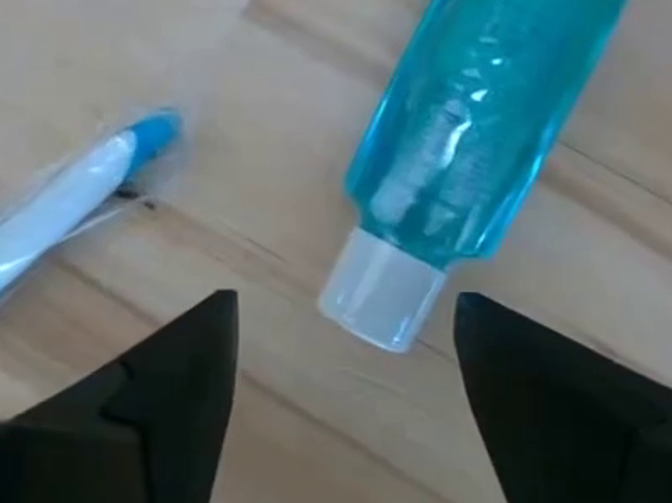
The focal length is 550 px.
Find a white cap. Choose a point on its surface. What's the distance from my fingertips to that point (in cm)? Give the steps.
Where the fingertips would meet: pixel (348, 313), depth ≈ 10.9 cm
White cap: pixel (384, 289), depth ≈ 11.3 cm
Ahead = object depth − fingertip depth = 11.3 − 10.9 = 0.4 cm
Right of the fingertips ≈ 0.8 cm
Down from the fingertips ≈ -0.4 cm
Straight-line distance = √(ahead² + right² + down²) = √(0.4² + 0.8² + (-0.4)²) = 1.0 cm
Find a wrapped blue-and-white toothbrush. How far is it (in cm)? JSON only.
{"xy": [10, 259], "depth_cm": 13.5}
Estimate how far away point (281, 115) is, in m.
0.133
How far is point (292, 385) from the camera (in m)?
0.136
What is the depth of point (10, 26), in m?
0.140
